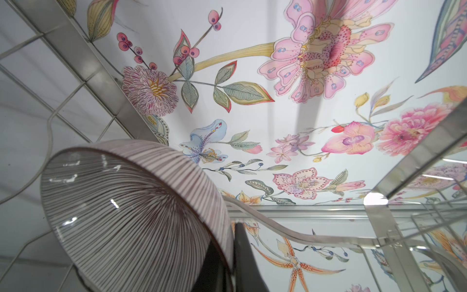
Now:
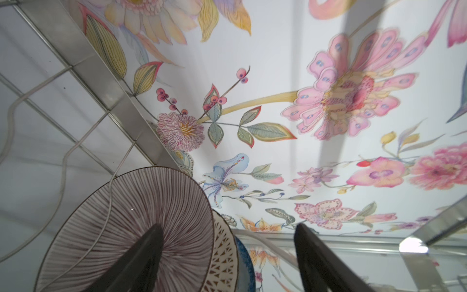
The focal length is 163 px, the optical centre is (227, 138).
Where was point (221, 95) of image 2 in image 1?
[192, 45]
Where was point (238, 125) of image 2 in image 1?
[213, 85]
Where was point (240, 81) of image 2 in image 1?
[212, 27]
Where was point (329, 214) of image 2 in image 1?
[305, 183]
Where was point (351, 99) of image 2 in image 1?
[328, 53]
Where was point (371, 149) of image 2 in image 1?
[345, 113]
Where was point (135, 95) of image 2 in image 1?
[91, 41]
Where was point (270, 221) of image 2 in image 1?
[250, 193]
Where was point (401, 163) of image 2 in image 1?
[372, 127]
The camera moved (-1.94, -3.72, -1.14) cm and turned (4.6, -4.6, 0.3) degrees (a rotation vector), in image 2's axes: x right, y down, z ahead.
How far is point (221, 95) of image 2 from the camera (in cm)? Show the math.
Match in image 1: (192, 45)
Lens distortion: small, but non-square pixels can throw off triangulation
Depth ≈ 23.4 cm
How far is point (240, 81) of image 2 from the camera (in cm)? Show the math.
Match in image 1: (212, 27)
Lens distortion: small, but non-square pixels can throw off triangulation
Depth ≈ 21.8 cm
